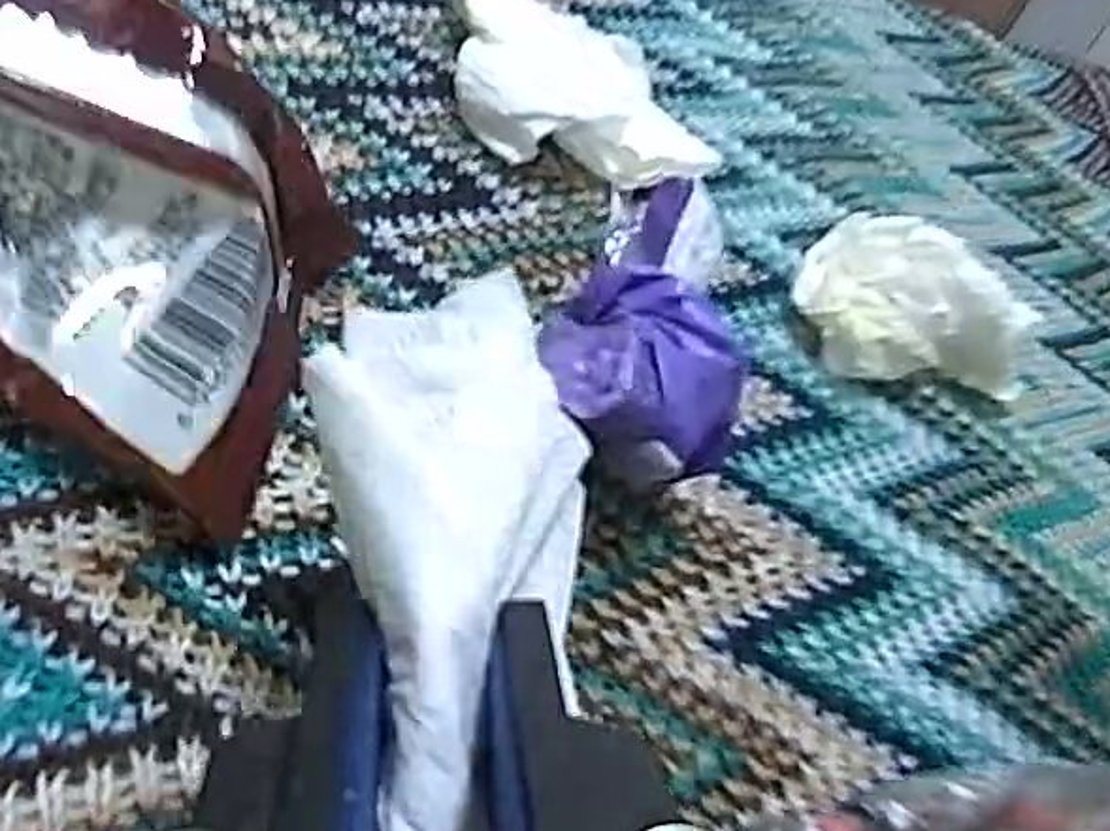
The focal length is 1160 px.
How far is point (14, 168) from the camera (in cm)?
17.2
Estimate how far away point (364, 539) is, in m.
0.12
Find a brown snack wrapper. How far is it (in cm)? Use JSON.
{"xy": [17, 162], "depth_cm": 17.2}
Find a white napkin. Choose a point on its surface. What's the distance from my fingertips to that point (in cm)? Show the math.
Where the fingertips would meet: pixel (432, 630), depth ~ 13.1 cm
White napkin: pixel (530, 78), depth ~ 27.2 cm
Forward = object depth - fingertip depth = 27.2 - 13.1 = 14.1 cm
Right of the fingertips ~ 2.3 cm
Down from the fingertips ~ -9.5 cm
Straight-line distance = sqrt(forward**2 + right**2 + down**2) = sqrt(14.1**2 + 2.3**2 + (-9.5)**2) = 17.2 cm
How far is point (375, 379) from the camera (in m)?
0.13
